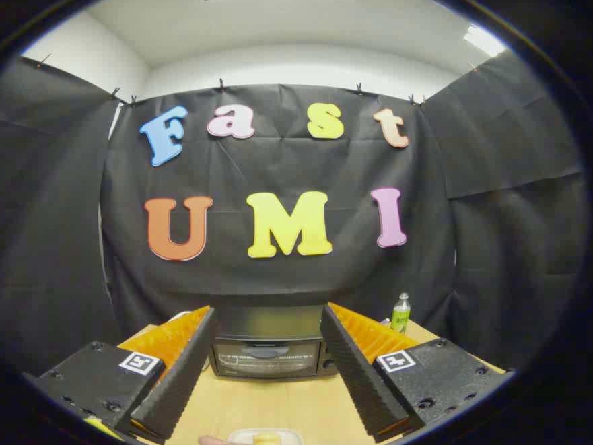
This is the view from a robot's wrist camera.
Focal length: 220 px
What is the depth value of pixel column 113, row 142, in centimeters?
78.8 cm.
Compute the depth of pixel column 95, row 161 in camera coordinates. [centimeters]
68.4 cm.
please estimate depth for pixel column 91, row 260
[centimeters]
63.5 cm.
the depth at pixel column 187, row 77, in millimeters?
1022 mm.
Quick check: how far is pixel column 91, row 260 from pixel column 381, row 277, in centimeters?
130.8 cm.
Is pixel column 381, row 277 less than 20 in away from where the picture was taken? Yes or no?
No.
